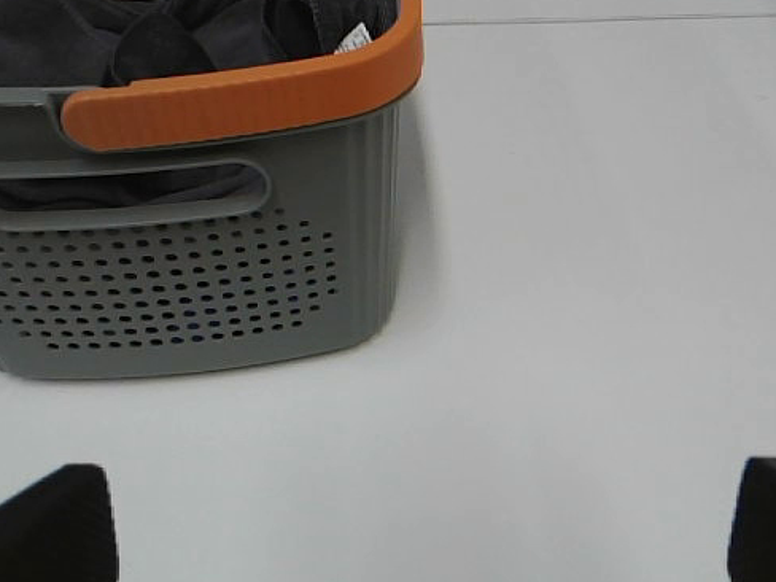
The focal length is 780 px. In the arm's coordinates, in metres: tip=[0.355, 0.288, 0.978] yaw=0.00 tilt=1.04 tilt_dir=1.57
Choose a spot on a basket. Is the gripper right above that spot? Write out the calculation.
Basket: pixel (170, 283)
Going straight down, the gripper lands: below the image
Error right in the image ≈ -0.116 m
Error up in the image ≈ 0.196 m
Image right, in the arm's axes = (cos(yaw), sin(yaw)) = (cos(0.00), sin(0.00)) = (1.000, 0.000)
Image up, in the arm's axes = (-sin(yaw), cos(yaw)) = (0.000, 1.000)
Move = error right × image right + error up × image up = -0.116 × (1.000, 0.000) + 0.196 × (0.000, 1.000) = (-0.116, 0.196) m
Target = tip + move = (0.355, 0.288) + (-0.116, 0.196) = (0.239, 0.484) m
Distance to move = √((-0.116)² + 0.196²) = 0.228 m
Lined up (within 0.02 m)? 0.228 ≥ 0.02, so no
